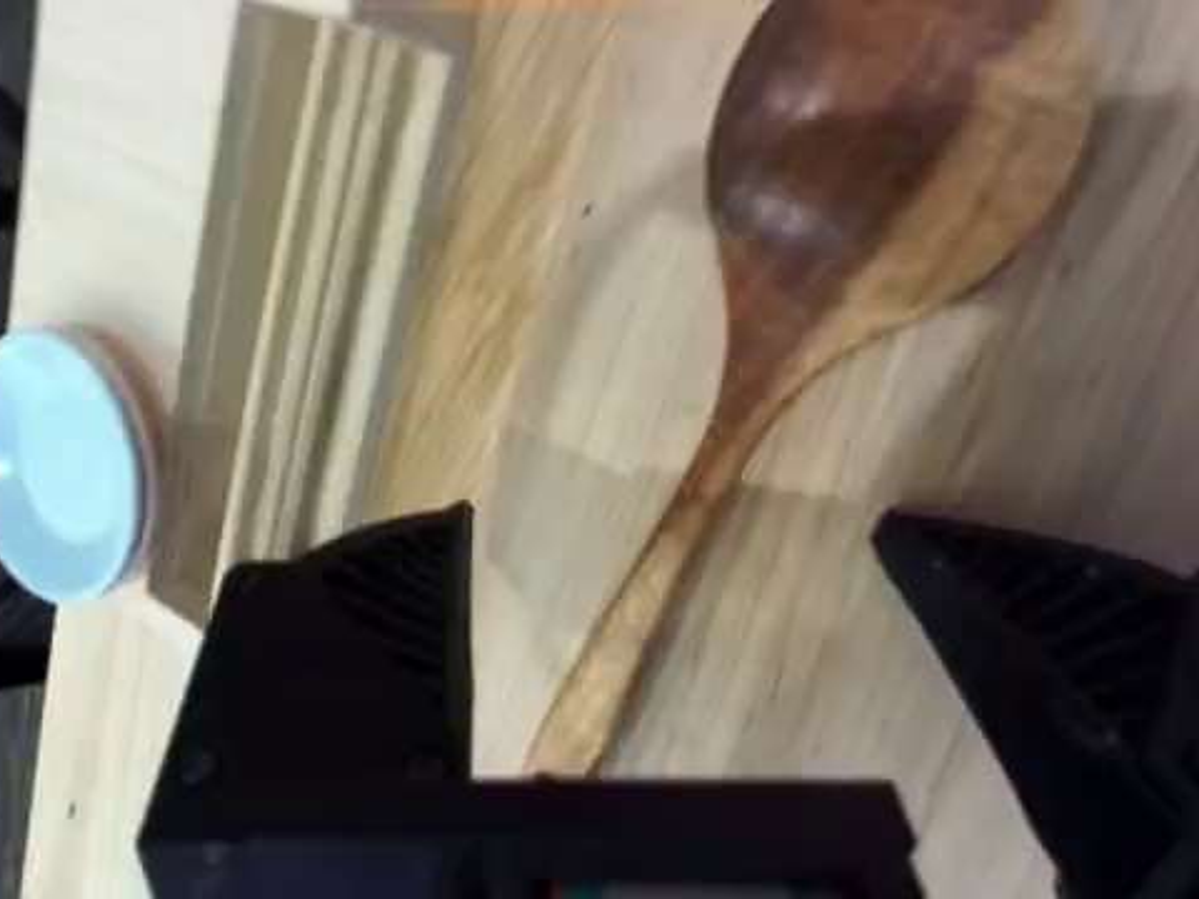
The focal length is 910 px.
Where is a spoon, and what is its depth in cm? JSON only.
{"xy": [858, 151], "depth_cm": 18.7}
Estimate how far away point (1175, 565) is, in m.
0.180
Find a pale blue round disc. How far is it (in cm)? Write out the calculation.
Location: (53, 465)
Opposite edges: (14, 333), (92, 599)
Apparent size = sqrt((92 - 14)^2 + (599 - 333)^2) = 277 px
Physical size: about 7.8 cm
Depth = focal length * physical size / apparent size = 910 * 7.8 / 277 = 25.6 cm
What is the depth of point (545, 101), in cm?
23.5
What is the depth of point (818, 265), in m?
0.195
